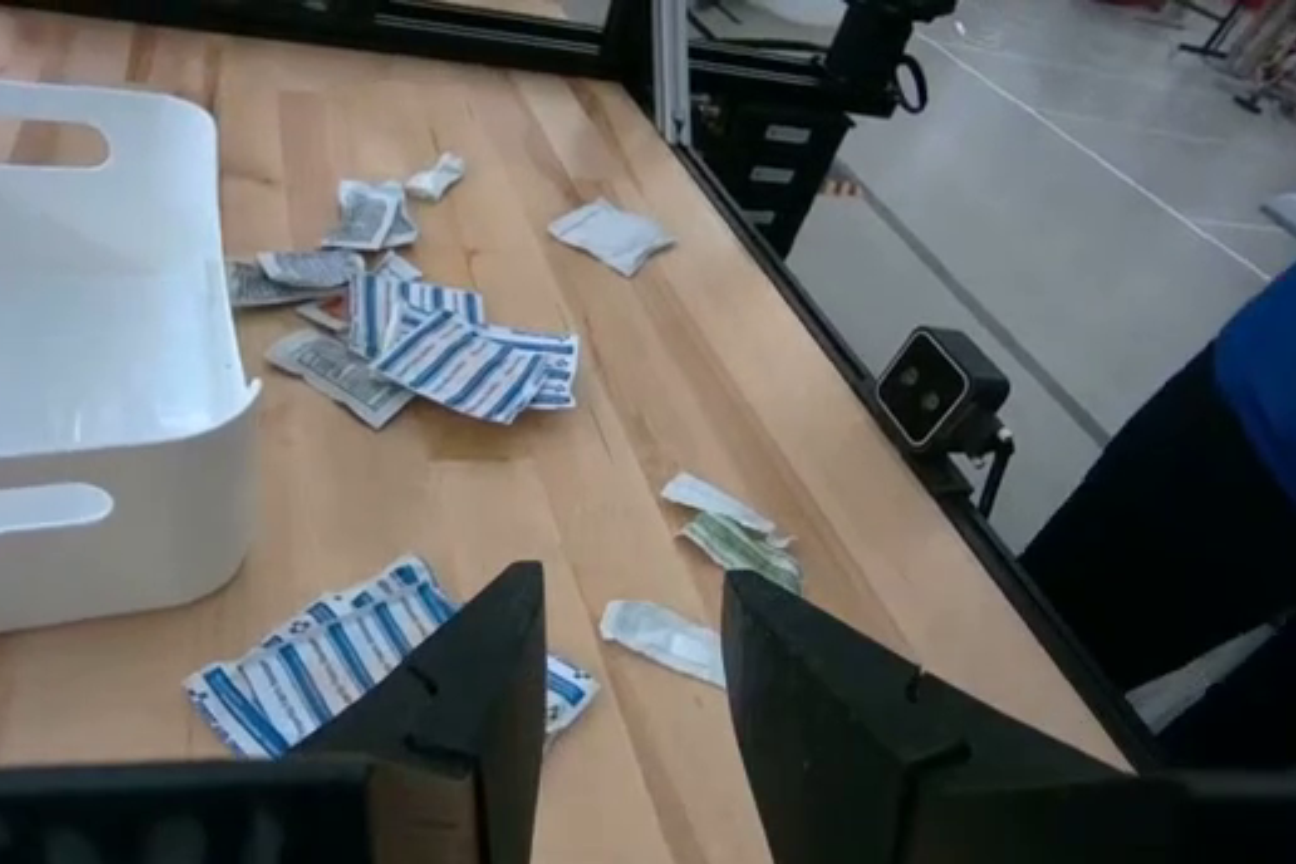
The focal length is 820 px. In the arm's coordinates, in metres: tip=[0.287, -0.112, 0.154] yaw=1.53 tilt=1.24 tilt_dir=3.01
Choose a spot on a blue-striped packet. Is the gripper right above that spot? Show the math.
Blue-striped packet: pixel (337, 659)
Spot straight below the gripper: below the picture
Offset right in the picture ≈ -0.050 m
Offset up in the picture ≈ 0.082 m
Picture right, in the arm's axes = (cos(yaw), sin(yaw)) = (cos(1.53), sin(1.53)) = (0.041, 0.999)
Picture up, in the arm's axes = (-sin(yaw), cos(yaw)) = (-0.999, 0.041)
Move = offset right × picture right + offset up × picture up = -0.050 × (0.041, 0.999) + 0.082 × (-0.999, 0.041) = (-0.084, -0.047) m
New position = tip + move = (0.287, -0.112) + (-0.084, -0.047) = (0.203, -0.159) m
Distance to move = √((-0.084)² + (-0.047)²) = 0.096 m
Lined up (within 0.02 m)? 0.096 ≥ 0.02, so no
